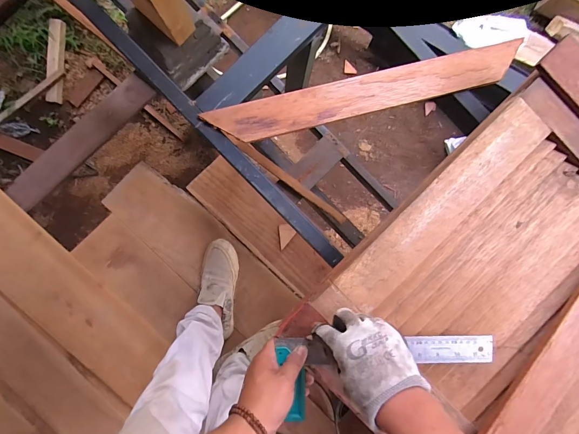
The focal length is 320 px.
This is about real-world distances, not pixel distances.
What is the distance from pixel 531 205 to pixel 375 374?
0.35 metres

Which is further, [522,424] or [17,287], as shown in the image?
[17,287]

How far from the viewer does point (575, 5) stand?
1390mm

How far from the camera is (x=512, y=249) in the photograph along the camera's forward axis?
47.3cm

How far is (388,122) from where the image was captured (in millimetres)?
1616

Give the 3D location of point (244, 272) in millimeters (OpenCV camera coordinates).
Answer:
(-131, 163, 948)

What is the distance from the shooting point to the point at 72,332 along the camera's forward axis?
0.90 metres

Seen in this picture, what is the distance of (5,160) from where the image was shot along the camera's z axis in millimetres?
1620

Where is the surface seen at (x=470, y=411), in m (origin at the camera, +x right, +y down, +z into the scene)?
(0.266, 0.286, 0.471)

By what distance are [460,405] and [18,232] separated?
1108 millimetres

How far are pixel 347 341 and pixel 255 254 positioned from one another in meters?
0.63

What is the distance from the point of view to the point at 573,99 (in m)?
0.44

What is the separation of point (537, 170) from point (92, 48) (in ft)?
6.08

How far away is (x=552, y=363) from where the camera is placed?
44.8 centimetres

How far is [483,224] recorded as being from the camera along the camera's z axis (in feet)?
1.54

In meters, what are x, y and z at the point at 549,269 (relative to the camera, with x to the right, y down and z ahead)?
(0.383, 0.078, 0.474)

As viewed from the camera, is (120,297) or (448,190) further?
(120,297)

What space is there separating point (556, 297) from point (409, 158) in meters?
1.24

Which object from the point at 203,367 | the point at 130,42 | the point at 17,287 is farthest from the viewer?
the point at 17,287

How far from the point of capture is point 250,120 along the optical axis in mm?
538

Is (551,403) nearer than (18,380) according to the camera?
Yes

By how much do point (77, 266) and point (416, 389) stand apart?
3.012 ft

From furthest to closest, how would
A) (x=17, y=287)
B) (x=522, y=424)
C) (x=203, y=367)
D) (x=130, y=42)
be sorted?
(x=17, y=287) > (x=203, y=367) > (x=130, y=42) > (x=522, y=424)
